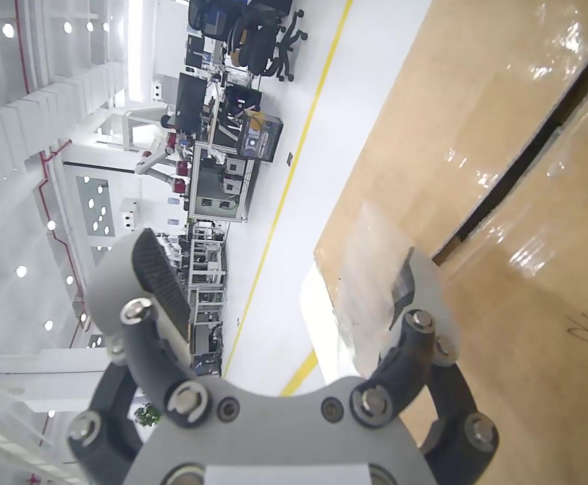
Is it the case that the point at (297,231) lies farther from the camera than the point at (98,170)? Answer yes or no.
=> no
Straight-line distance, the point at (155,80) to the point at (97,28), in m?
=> 1.50 m
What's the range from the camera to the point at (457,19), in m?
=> 0.13 m
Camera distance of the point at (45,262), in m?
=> 5.08 m
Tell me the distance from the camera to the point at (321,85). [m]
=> 1.94 m
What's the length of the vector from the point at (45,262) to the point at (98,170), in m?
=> 2.44 m
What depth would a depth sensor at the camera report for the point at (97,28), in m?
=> 4.53 m
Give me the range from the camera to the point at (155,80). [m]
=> 5.19 m
